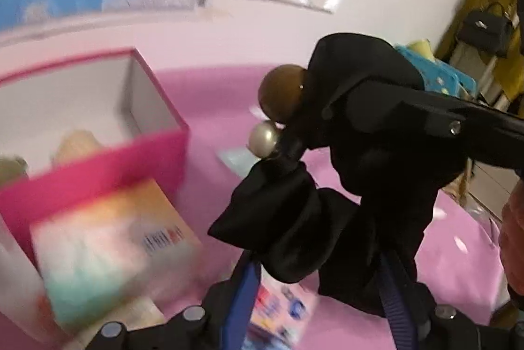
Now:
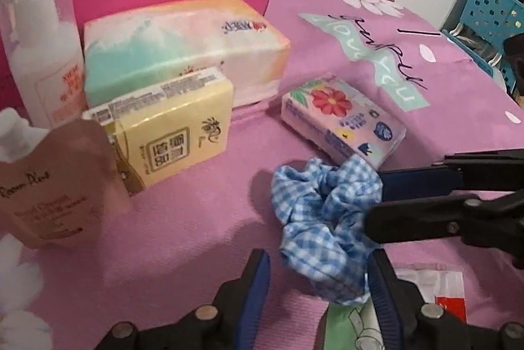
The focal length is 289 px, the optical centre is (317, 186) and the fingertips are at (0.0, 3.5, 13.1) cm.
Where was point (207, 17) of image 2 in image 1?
[129, 232]
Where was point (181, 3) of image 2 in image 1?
[105, 206]
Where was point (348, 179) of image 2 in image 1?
out of view
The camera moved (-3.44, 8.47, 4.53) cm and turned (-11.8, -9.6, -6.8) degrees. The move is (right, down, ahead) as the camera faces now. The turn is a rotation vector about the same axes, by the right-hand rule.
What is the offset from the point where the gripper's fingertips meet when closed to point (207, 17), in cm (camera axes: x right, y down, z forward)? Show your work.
Same point in image 1: (129, 232)
Lens distortion: too large to triangulate
Depth by eye ≈ 14.8 cm
Right of the camera ≈ -6.8 cm
Down from the camera ≈ -10.4 cm
From the fingertips = (right, down, depth) - fingertips = (-6.8, -10.4, 14.8) - (0.0, 3.5, 13.1) = (-6.8, -13.9, 1.7) cm
If I closed now, would that point be between the fingertips? no
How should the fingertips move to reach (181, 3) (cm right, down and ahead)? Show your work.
Same point in image 1: (105, 206)
Lens distortion: too large to triangulate
Depth by eye ≈ 15.4 cm
Right of the camera ≈ -9.3 cm
Down from the camera ≈ -12.5 cm
From the fingertips = (right, down, depth) - fingertips = (-9.3, -12.5, 15.4) - (0.0, 3.5, 13.1) = (-9.3, -16.0, 2.3) cm
If I closed now, would that point be between the fingertips? no
